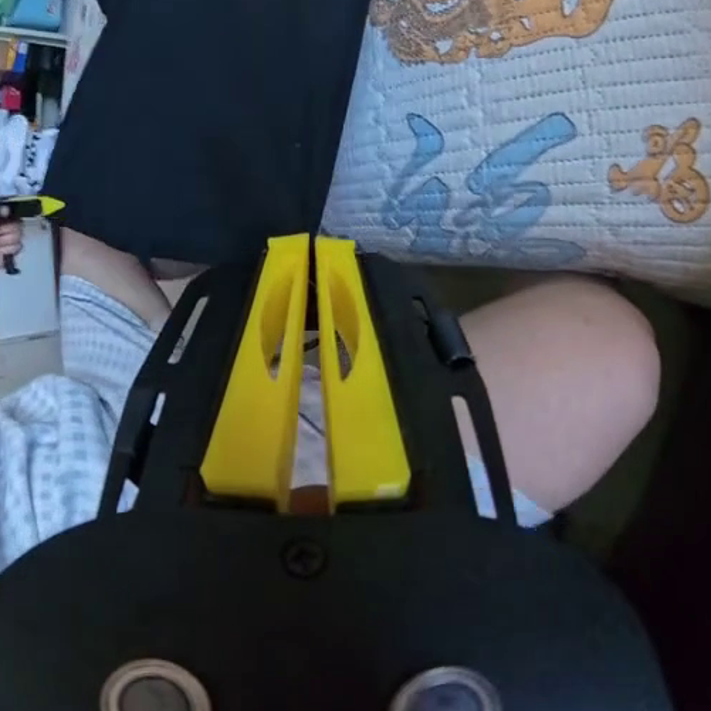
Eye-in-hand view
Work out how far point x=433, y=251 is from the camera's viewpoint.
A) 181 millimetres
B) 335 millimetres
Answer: B) 335 millimetres
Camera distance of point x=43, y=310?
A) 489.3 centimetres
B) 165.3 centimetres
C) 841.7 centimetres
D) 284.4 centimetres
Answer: D) 284.4 centimetres
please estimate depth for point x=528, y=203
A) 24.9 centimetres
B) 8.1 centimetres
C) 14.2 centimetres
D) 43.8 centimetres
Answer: A) 24.9 centimetres
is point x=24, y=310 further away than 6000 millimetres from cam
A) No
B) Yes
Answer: A) No
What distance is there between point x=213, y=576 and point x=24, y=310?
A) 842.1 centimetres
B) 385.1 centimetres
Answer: B) 385.1 centimetres
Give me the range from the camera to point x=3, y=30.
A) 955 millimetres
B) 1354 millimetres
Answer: B) 1354 millimetres
